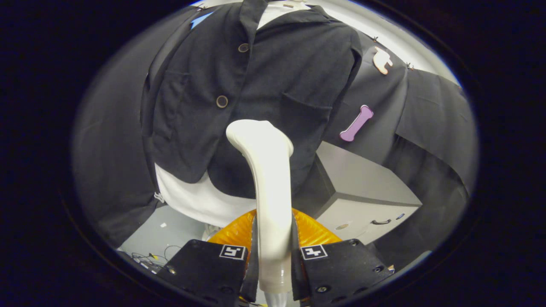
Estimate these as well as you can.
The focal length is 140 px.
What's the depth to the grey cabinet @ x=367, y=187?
Roughly 23.3cm
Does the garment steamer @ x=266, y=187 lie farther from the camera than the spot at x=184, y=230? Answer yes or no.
No
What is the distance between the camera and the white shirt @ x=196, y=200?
Roughly 24.4cm
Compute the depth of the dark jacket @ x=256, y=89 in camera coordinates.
Roughly 19.0cm
